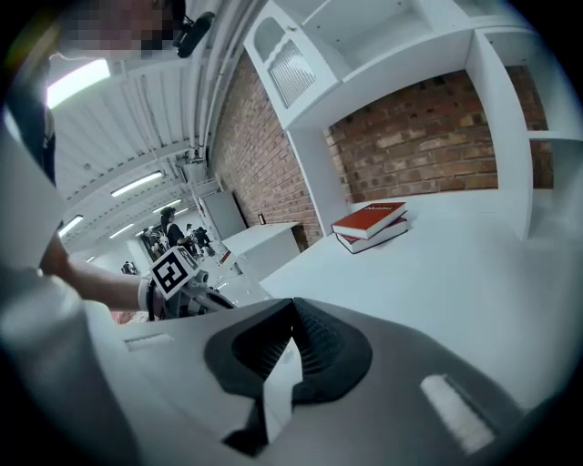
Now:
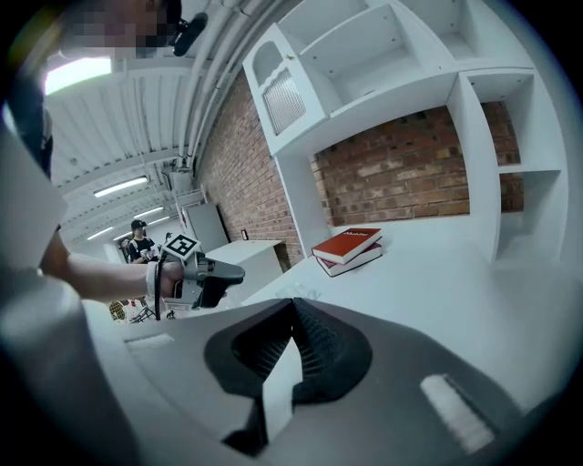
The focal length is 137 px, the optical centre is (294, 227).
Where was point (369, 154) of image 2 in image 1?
[388, 123]
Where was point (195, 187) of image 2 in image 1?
[210, 176]
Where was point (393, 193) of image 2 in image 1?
[416, 164]
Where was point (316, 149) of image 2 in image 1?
[330, 121]
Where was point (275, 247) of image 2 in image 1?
[292, 229]
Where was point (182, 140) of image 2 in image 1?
[192, 131]
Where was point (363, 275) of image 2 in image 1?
[387, 251]
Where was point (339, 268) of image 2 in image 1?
[362, 243]
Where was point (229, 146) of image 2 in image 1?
[239, 130]
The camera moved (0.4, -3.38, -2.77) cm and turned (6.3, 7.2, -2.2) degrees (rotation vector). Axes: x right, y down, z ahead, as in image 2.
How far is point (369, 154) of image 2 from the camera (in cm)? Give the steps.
Same point in image 1: (388, 123)
Lens distortion: too large to triangulate
Depth ≈ 55.5 cm
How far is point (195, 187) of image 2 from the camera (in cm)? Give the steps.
Same point in image 1: (210, 176)
Lens distortion: too large to triangulate
Depth ≈ 300.7 cm
